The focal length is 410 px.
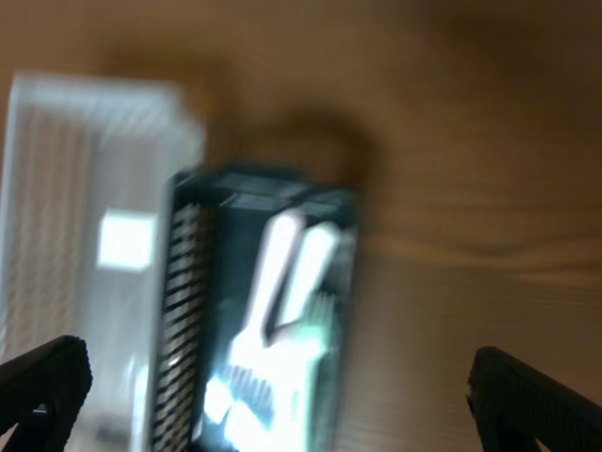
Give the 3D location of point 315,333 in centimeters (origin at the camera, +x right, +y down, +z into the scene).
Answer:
(1.1, 8.8, 33.6)

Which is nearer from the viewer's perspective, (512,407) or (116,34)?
(512,407)

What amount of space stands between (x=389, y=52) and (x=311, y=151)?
0.099 m

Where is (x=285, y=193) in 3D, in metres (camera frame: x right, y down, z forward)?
(-0.012, -0.023, 0.294)

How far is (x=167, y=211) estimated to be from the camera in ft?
0.831

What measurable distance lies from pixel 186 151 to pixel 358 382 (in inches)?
9.52

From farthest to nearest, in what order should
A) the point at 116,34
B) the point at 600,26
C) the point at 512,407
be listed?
the point at 116,34, the point at 600,26, the point at 512,407

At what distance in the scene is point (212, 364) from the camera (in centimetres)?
34.4

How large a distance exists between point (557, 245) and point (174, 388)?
0.312 meters

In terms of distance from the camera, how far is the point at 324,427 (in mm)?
344

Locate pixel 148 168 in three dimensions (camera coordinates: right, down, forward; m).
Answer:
(-0.132, -0.049, 0.343)

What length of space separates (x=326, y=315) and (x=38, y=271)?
265 millimetres

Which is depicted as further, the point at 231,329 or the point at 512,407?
the point at 231,329

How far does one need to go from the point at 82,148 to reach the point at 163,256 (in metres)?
0.168

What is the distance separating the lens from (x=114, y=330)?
353mm

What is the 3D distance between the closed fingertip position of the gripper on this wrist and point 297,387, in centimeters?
26.3

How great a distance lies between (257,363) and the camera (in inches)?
13.41

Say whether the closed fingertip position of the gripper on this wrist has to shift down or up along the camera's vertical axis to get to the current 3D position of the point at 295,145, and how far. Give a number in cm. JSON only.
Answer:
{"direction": "up", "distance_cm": 10.1}

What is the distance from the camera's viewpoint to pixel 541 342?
33.0 centimetres

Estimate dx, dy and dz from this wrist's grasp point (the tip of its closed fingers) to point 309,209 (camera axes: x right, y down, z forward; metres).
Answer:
(0.012, -0.048, 0.238)

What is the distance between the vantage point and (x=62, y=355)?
0.279ft

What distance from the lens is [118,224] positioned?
0.348 m

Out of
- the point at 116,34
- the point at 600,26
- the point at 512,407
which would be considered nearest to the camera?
the point at 512,407

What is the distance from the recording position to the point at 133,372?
0.354m

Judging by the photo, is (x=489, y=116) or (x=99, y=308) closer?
(x=489, y=116)

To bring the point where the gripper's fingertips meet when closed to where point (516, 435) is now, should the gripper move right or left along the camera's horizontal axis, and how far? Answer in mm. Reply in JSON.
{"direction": "right", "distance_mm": 49}

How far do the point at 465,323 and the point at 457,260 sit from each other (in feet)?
0.167
